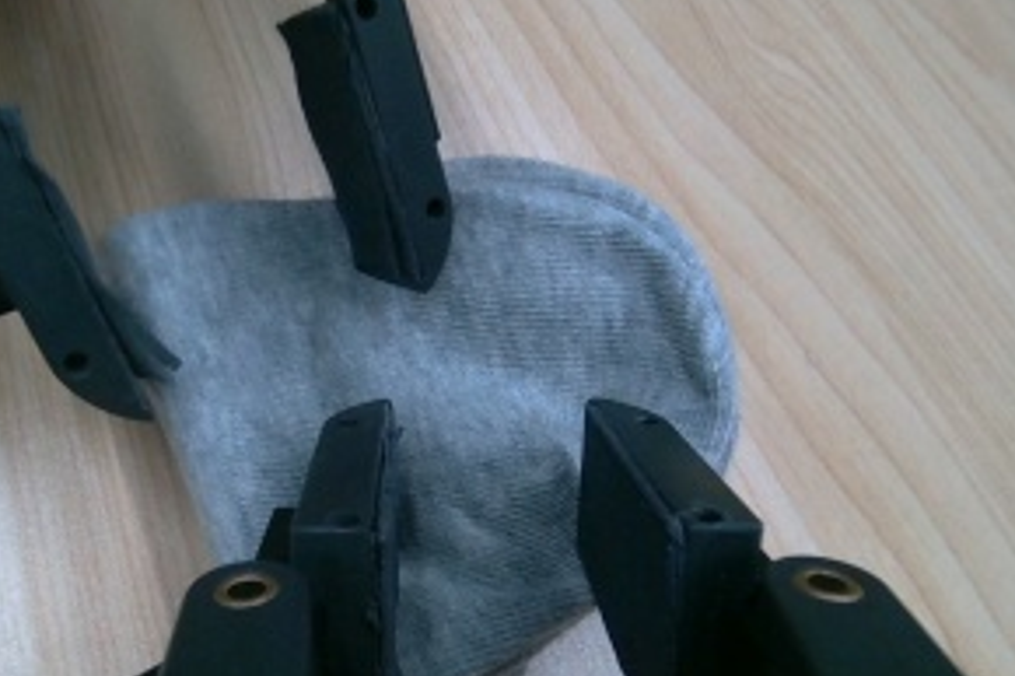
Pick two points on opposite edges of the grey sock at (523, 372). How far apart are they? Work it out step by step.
Physical size ≈ 7.1 cm
Edges: (198, 494), (716, 300)
Size in pixels = √((716 - 198)² + (494 - 300)²) = 553 px
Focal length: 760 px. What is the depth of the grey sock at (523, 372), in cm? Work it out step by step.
Distance = focal length · physical size / size in pixels = 760 · 7.1 / 553 = 9.8 cm
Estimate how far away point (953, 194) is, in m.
0.196
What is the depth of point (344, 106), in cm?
10.4
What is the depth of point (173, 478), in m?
0.117
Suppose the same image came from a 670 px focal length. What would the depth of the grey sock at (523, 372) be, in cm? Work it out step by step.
Distance = focal length · physical size / size in pixels = 670 · 7.1 / 553 = 8.6 cm
